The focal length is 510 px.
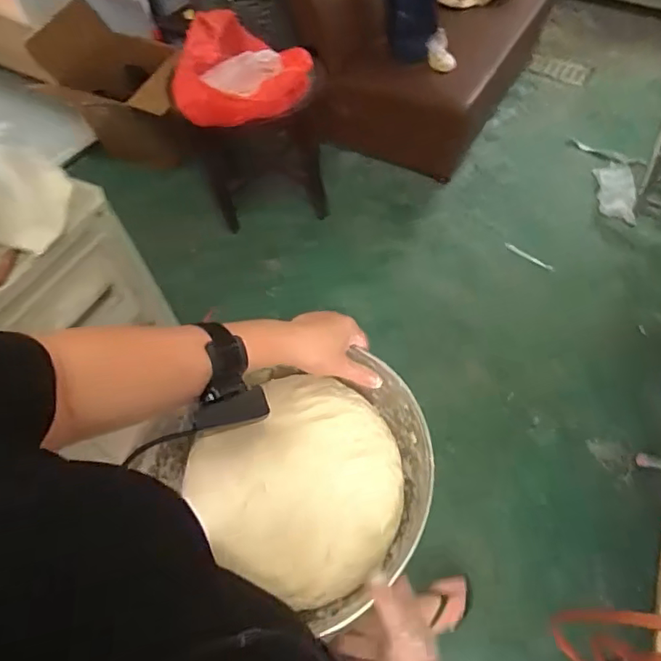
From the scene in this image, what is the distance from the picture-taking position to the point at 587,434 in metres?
1.299

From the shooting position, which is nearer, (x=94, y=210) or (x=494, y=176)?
(x=94, y=210)

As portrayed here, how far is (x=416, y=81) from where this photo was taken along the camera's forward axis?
169.7cm

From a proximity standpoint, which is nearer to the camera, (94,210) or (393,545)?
(393,545)

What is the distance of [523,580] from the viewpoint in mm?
1210

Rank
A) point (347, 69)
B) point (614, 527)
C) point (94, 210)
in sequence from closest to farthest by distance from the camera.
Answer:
point (94, 210)
point (614, 527)
point (347, 69)

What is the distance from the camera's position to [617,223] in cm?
162.3

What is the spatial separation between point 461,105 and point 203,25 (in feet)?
2.654

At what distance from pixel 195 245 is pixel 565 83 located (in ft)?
5.698

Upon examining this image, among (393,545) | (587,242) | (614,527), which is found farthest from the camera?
(587,242)

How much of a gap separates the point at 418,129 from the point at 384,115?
0.130 m

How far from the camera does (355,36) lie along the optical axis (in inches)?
75.54

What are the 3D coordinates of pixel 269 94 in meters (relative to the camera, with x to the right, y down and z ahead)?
(-0.156, -0.622, 1.313)

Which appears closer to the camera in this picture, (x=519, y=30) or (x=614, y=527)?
(x=614, y=527)

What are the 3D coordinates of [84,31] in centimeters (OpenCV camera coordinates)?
(-87.9, -109.3, 190.2)

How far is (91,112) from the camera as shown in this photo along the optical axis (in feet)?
6.305

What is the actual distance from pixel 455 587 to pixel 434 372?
0.703m

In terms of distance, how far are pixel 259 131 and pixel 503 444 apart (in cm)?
136.2

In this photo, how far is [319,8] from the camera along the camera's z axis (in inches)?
70.46

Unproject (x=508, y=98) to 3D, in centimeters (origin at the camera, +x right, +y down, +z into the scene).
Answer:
(76.3, -99.8, 201.0)

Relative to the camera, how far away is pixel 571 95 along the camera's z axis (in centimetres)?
202.2

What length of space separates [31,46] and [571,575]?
243.3 centimetres

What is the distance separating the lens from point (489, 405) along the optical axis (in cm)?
141.9
